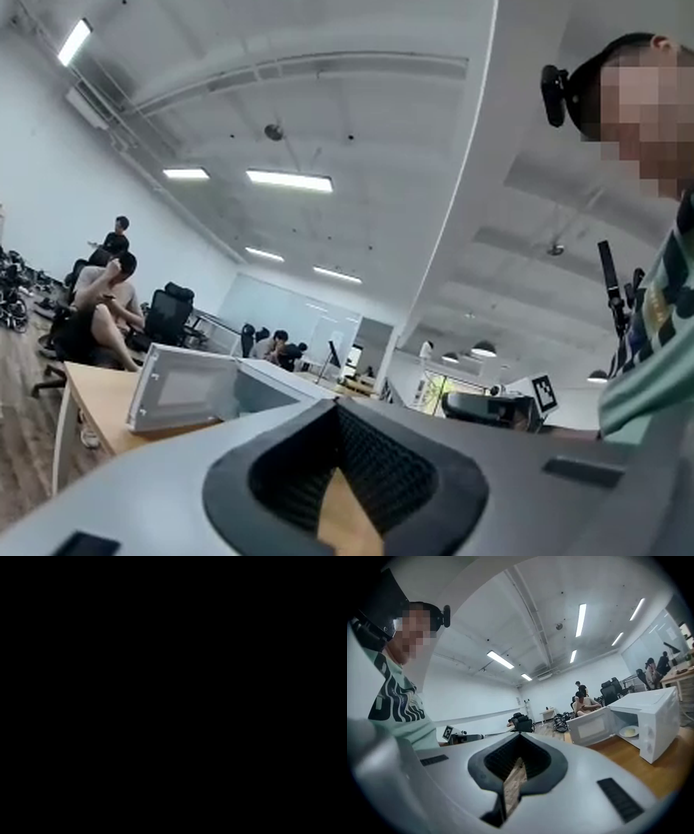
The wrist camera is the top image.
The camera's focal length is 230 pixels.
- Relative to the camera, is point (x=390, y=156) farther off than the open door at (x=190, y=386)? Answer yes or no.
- Yes
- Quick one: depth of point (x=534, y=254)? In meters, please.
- Approximately 3.28 m
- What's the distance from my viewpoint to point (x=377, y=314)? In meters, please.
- Approximately 6.02 m
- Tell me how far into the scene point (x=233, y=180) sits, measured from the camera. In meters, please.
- Approximately 4.47 m
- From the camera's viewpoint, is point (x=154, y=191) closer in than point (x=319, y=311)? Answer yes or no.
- Yes
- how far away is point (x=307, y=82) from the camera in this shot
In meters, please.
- Approximately 2.15 m
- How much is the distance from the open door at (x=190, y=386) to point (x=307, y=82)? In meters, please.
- Approximately 2.96 m
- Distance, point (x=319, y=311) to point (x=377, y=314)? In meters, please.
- Approximately 1.49 m
